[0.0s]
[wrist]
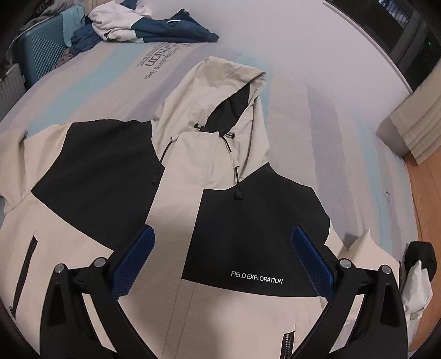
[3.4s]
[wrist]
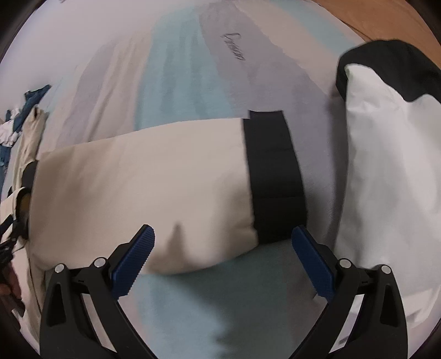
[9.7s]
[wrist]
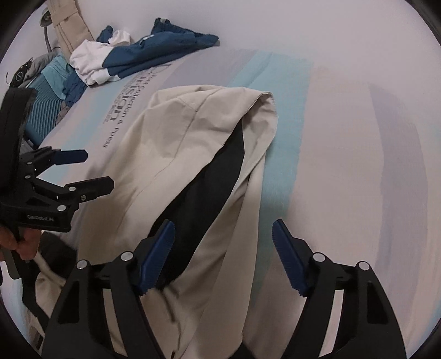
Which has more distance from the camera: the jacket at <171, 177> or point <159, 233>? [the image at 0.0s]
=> jacket at <171, 177>
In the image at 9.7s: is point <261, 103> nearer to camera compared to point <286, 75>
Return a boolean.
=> True
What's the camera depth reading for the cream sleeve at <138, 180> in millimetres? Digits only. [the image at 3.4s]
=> 177
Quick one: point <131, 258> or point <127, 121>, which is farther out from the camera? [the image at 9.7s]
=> point <127, 121>
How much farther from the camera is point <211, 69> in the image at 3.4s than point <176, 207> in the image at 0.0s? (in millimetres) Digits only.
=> 65
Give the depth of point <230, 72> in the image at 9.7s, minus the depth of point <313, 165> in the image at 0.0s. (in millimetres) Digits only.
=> -66
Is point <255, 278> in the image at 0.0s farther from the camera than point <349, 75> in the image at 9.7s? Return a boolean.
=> False
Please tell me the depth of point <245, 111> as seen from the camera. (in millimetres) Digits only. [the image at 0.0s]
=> 329
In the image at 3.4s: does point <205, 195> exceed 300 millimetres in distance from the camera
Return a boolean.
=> False
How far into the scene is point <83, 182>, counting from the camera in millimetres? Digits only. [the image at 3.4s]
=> 186
